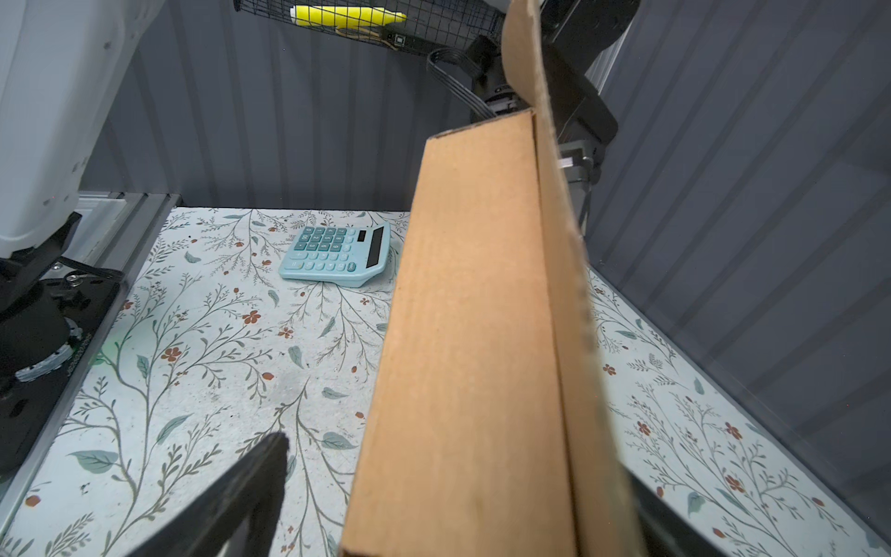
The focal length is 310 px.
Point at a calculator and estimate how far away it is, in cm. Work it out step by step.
Pixel: (341, 256)
Edges: (283, 259), (388, 253)
Apparent span = √((388 − 283)² + (259 − 253)²) = 105 px
True span ≈ 14.6 cm
Distance = focal length × true span / apparent span = 310 × 14.6 / 105 = 43.1 cm
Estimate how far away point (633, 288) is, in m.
0.578
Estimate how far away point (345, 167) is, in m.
0.591
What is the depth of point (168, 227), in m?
0.453
